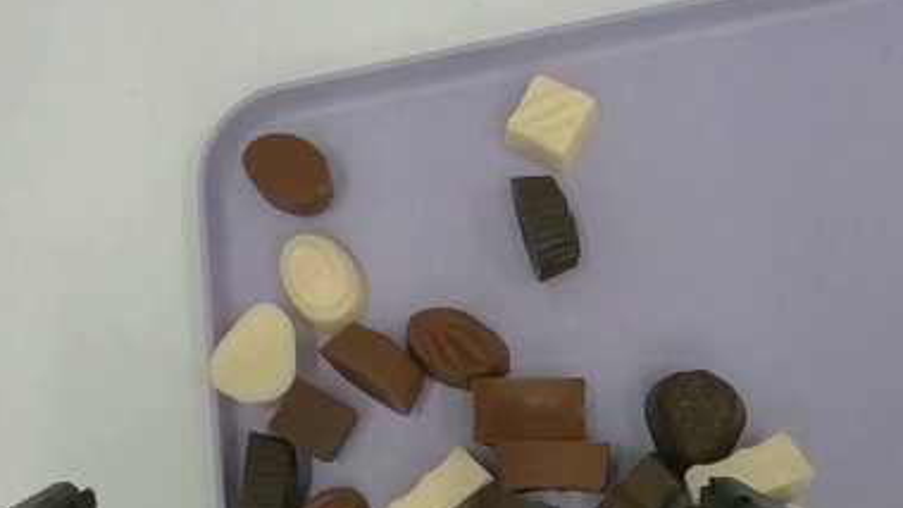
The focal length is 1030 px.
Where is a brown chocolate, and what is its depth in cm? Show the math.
Position in the image: (527, 406)
Edges: (475, 411), (584, 411)
Size in pixels = 584 − 475 = 109 px
Real size ≈ 3.4 cm
Depth = focal length × real size / size in pixels = 1030 × 3.4 / 109 = 32.1 cm
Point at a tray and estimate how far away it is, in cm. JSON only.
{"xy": [863, 189], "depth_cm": 33.8}
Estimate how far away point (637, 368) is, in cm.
33.7
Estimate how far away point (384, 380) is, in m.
0.336
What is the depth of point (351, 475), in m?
0.347
